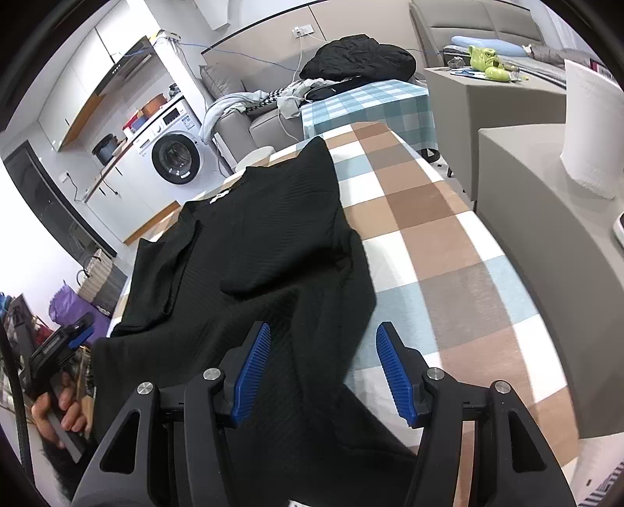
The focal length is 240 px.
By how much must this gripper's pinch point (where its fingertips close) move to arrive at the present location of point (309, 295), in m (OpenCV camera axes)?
(-0.013, -0.015, 0.088)

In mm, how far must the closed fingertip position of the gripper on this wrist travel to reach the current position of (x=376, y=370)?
78

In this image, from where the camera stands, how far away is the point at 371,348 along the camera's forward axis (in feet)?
0.625

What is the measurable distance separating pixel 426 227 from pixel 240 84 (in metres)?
2.335

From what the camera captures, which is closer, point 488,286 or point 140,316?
point 488,286

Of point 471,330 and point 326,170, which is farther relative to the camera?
point 326,170

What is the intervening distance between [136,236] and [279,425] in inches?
129.74

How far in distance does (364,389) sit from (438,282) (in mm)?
118

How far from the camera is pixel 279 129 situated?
59.73 inches

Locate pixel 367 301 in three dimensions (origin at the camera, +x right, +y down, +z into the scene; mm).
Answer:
(39, 26, 204)

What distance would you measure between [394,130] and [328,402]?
115.7cm

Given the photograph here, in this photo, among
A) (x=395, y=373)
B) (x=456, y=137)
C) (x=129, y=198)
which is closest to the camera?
(x=395, y=373)

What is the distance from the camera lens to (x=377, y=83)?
1.170 meters

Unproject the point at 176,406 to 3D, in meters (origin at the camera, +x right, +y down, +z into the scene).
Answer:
(-0.052, 0.049, 0.065)

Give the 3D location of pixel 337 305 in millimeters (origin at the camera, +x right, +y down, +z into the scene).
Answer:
(13, 29, 202)

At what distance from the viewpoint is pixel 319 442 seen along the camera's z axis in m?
0.139

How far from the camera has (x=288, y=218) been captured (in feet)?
1.072

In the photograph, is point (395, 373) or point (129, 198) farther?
point (129, 198)

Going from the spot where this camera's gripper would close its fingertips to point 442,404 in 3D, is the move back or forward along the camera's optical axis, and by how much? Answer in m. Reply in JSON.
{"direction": "back", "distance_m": 0.068}

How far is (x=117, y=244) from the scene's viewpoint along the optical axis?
7.775ft

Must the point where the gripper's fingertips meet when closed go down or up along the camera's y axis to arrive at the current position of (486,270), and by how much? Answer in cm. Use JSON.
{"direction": "up", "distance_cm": 3.7}

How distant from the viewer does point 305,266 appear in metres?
0.249

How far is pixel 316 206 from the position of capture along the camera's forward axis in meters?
0.316

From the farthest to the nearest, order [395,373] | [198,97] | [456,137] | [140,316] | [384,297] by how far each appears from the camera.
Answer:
[198,97]
[456,137]
[140,316]
[384,297]
[395,373]

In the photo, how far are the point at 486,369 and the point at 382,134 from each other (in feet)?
1.497

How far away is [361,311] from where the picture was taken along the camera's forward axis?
199 millimetres

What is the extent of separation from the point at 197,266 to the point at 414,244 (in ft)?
1.054
